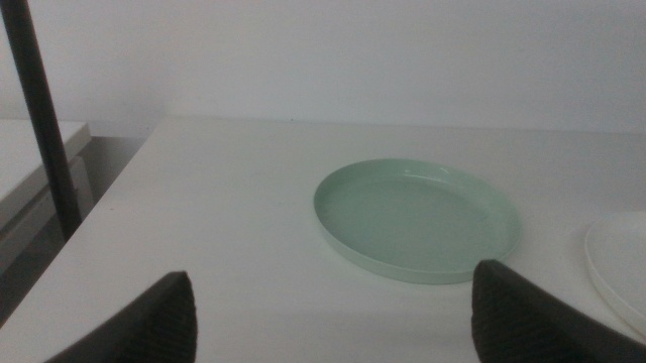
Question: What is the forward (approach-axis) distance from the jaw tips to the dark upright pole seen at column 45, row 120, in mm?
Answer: 268

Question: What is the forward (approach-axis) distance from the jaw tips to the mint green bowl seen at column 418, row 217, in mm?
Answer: 289

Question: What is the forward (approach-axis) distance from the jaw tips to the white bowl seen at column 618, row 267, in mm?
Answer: 226

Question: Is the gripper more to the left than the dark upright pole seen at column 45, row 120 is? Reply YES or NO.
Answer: NO

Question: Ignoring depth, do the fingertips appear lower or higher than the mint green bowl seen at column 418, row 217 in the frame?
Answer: lower

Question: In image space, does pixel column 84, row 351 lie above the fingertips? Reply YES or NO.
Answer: NO

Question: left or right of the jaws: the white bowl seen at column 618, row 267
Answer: right

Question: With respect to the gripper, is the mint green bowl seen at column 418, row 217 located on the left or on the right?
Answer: right

